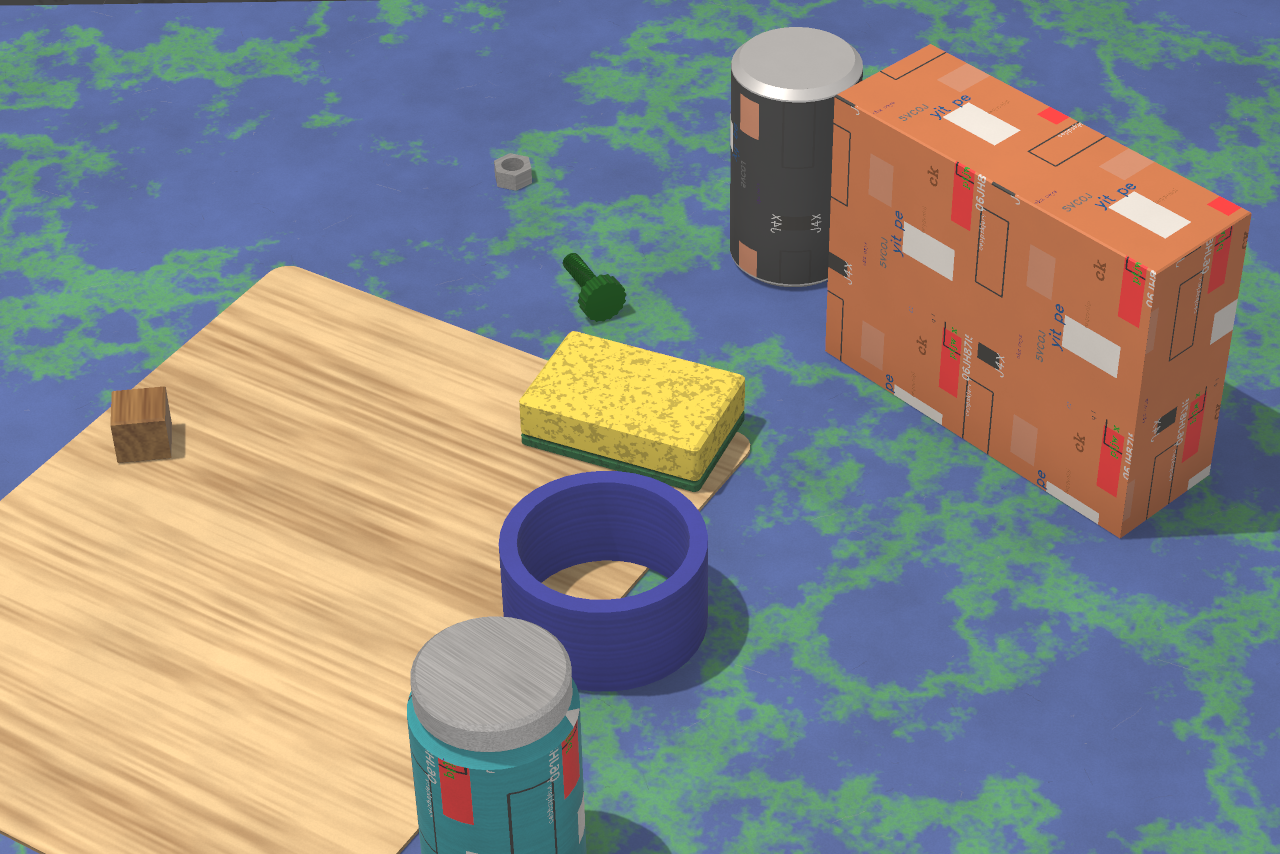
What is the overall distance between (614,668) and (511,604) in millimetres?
53

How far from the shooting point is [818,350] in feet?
4.41

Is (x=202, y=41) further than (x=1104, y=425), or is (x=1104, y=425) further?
(x=202, y=41)

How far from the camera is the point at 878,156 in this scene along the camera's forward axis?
4.068 ft

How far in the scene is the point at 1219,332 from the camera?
1201mm

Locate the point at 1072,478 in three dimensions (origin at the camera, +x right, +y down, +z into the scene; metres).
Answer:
(0.202, 0.024, 1.239)

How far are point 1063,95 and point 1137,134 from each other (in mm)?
55

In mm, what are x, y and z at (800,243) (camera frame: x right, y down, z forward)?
(82, -94, 1362)

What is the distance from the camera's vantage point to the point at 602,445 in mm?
1265

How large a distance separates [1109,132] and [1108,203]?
1.078 feet

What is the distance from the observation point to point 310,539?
4.065ft

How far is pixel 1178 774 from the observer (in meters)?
1.12

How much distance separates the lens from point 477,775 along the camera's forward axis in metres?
1.01

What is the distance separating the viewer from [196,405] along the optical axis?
4.316 ft

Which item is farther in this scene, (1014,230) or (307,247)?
(307,247)

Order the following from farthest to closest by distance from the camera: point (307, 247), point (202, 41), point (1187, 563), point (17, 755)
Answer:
point (202, 41) → point (307, 247) → point (1187, 563) → point (17, 755)

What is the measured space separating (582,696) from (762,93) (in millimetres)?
330
